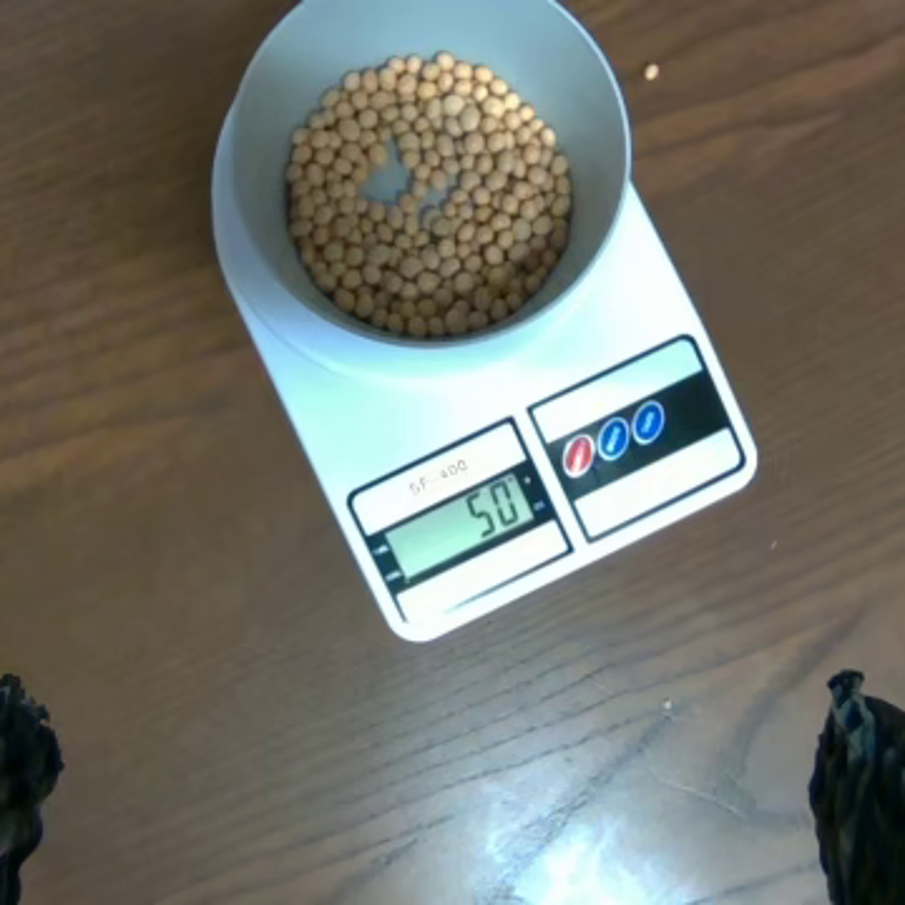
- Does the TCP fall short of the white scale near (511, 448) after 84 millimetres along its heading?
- yep
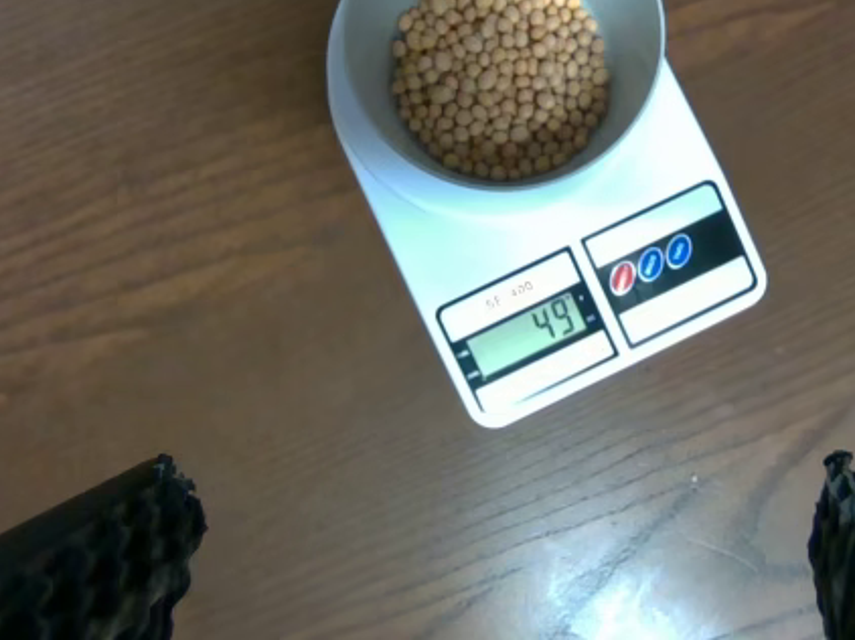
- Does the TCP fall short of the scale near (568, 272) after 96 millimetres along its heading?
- yep
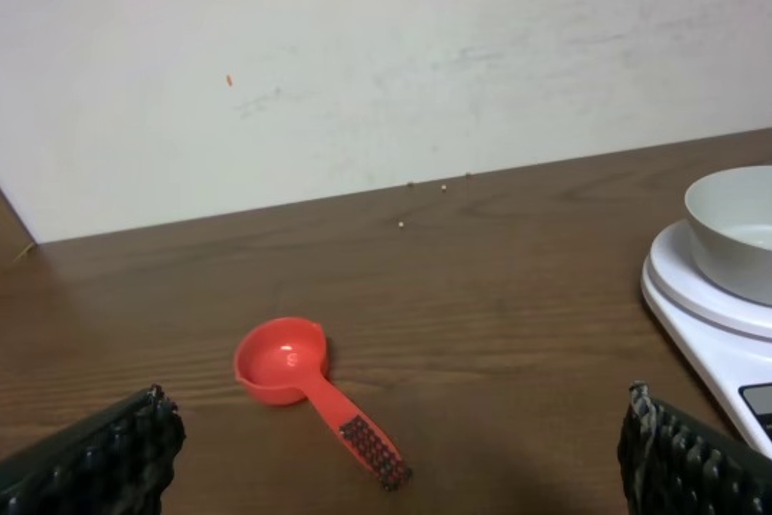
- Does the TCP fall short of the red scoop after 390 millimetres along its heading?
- nope
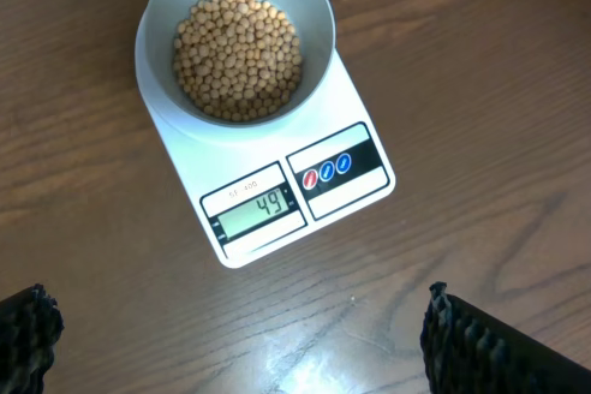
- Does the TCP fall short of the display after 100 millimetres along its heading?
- yep
